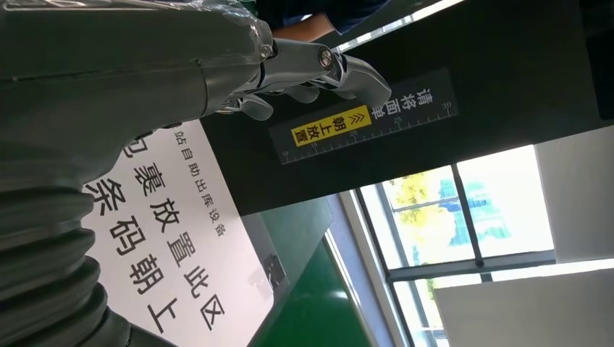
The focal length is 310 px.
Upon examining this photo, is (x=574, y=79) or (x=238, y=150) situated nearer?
(x=574, y=79)

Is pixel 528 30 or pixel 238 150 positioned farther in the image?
pixel 238 150

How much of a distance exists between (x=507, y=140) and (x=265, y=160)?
234 mm

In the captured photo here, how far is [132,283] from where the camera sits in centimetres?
24.1

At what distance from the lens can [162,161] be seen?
0.979ft

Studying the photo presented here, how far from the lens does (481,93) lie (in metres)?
0.259

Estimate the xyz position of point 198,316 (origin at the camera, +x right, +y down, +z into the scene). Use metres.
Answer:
(-0.101, 0.135, 0.289)

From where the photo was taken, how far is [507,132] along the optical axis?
0.261 m

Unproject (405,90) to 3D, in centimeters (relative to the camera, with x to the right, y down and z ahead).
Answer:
(8.8, -7.2, 27.8)

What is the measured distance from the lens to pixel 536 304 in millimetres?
1586

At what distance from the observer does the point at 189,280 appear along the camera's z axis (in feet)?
0.951

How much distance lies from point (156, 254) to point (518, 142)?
322 mm

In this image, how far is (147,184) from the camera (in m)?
0.276

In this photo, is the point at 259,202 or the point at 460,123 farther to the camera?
the point at 259,202

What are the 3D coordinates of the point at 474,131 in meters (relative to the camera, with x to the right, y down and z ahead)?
(0.145, -0.035, 0.269)

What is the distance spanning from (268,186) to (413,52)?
20.3 centimetres

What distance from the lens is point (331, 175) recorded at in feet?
1.084

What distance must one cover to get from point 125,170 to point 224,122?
0.122m

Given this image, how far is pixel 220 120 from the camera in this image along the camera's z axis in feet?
1.157

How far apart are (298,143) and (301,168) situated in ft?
0.090

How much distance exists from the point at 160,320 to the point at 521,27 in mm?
367
